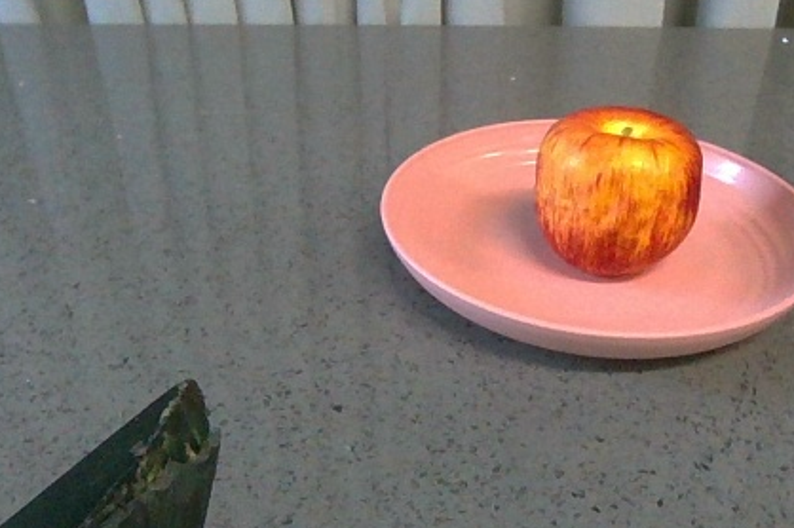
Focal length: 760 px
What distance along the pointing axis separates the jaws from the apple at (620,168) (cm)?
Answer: 18.7 cm
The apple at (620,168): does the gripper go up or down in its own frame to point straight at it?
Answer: down
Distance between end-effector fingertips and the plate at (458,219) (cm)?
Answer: 26.9 cm
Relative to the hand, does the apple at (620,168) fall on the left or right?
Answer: right
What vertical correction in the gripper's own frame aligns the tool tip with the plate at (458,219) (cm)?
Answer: 11.0 cm down
